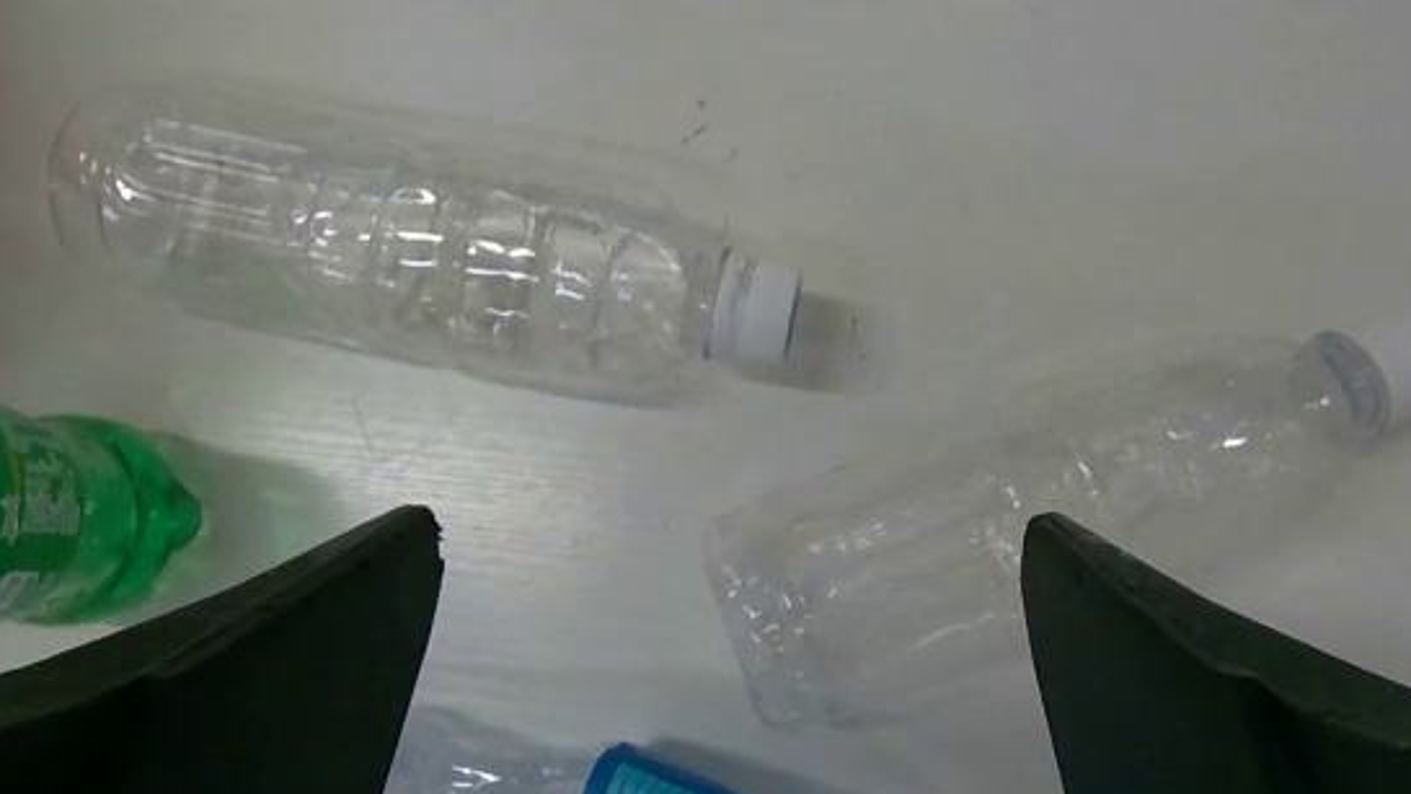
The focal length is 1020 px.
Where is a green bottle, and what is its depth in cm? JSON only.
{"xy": [50, 521], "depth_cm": 24.6}
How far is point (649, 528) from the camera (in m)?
0.31
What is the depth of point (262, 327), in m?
0.32
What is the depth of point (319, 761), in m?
0.11
